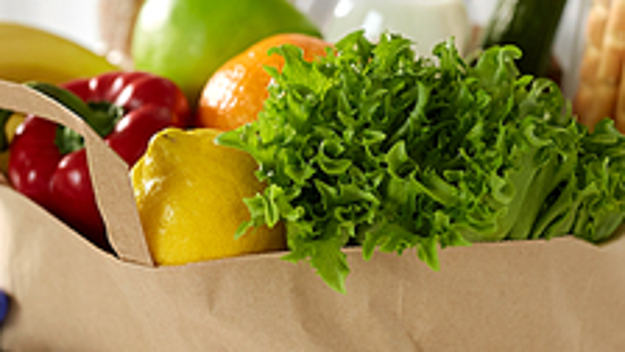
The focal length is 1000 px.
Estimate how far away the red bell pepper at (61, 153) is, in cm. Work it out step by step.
Edge pixels: (162, 77), (63, 222)
Actual span ≈ 10.6 cm
Apparent span = √((162 - 63)² + (222 - 77)²) = 176 px
Distance from the camera = focal length × actual span / apparent span = 1000 × 10.6 / 176 = 60.2 cm
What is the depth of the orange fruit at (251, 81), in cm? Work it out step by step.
Edge pixels: (202, 127), (302, 34)
Actual span ≈ 8.2 cm
Apparent span = √((302 - 202)² + (127 - 34)²) = 137 px
Distance from the camera = focal length × actual span / apparent span = 1000 × 8.2 / 137 = 59.9 cm
